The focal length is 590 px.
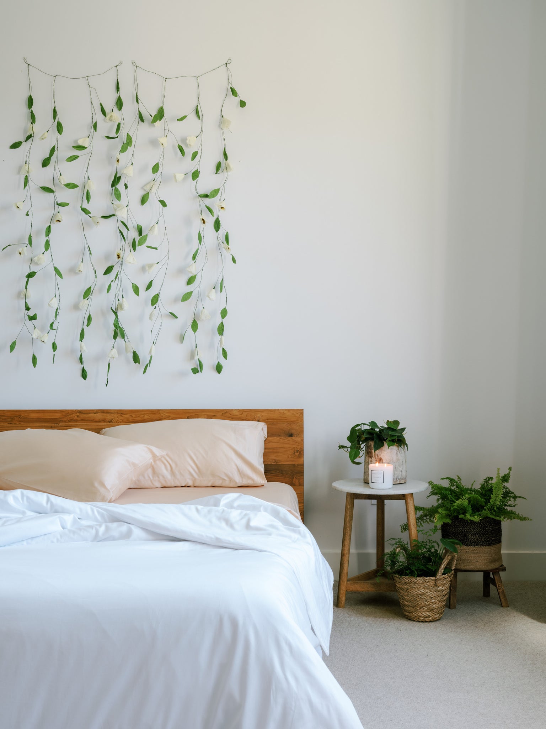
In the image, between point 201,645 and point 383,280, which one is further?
point 383,280

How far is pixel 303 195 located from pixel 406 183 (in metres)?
0.49

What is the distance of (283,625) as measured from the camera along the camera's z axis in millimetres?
1130

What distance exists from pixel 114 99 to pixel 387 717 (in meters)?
2.74

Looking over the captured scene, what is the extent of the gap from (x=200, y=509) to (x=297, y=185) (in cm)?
171

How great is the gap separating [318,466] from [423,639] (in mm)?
905

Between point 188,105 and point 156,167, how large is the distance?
1.12 ft

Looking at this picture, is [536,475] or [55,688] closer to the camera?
[55,688]

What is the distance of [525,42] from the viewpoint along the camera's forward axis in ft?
8.89

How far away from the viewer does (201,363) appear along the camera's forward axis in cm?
278

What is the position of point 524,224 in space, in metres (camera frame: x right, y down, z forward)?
(1.16, -0.64, 2.73)

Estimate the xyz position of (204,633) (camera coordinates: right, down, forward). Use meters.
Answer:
(-0.13, 0.51, 1.12)

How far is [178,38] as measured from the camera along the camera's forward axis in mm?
2801

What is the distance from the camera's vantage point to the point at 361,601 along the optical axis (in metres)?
2.49

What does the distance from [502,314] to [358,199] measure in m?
0.85

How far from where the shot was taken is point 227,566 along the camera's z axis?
1.28 m

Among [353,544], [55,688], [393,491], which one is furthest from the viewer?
[353,544]

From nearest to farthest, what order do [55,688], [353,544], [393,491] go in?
[55,688] → [393,491] → [353,544]

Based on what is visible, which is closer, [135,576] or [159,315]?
[135,576]

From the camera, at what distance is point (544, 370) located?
8.93ft

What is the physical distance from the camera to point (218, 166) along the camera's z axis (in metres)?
2.78

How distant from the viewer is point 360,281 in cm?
278

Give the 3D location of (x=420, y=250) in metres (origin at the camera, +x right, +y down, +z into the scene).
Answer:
(0.69, -0.53, 2.76)
